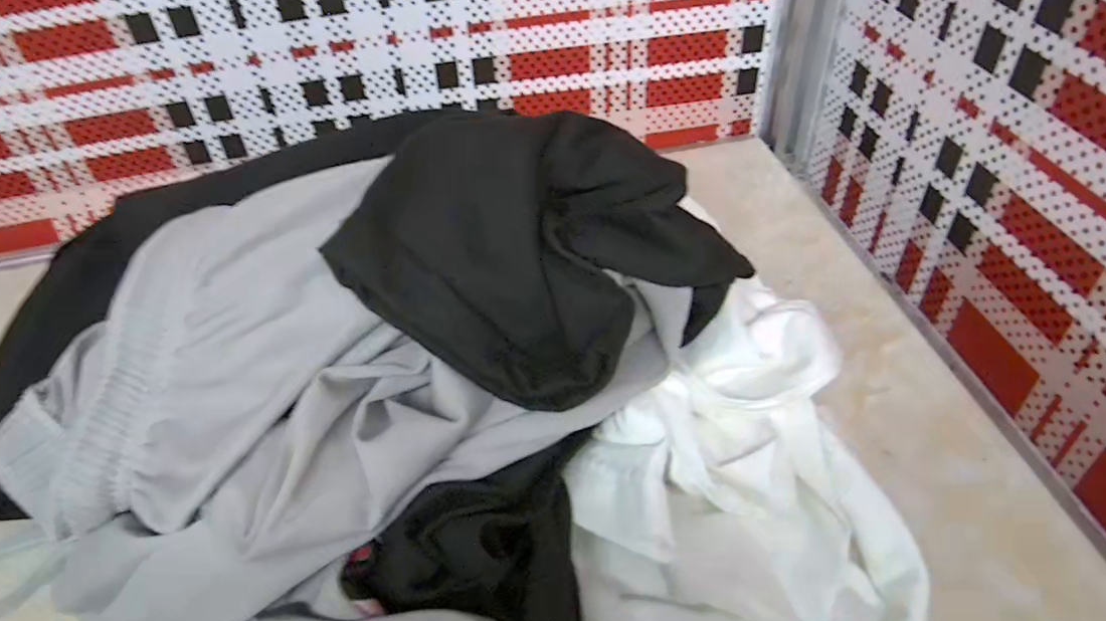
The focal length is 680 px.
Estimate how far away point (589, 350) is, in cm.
24.6
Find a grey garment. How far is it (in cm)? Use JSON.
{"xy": [234, 430], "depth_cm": 26.4}
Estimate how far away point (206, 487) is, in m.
0.26
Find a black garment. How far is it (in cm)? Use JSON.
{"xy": [496, 221], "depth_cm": 26.9}
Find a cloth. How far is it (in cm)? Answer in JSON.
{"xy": [744, 543], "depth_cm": 27.4}
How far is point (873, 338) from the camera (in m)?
0.41
